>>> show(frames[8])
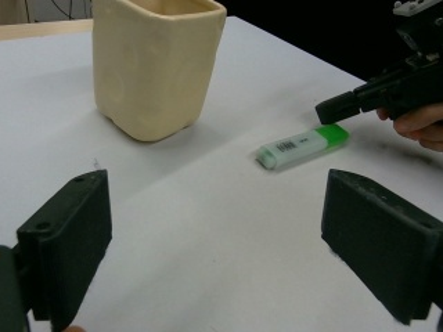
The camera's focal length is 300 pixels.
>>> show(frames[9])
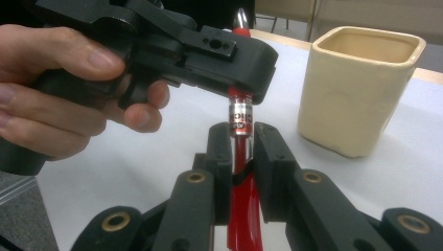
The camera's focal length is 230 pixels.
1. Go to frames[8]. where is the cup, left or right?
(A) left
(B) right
A
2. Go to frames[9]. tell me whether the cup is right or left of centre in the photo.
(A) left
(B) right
B
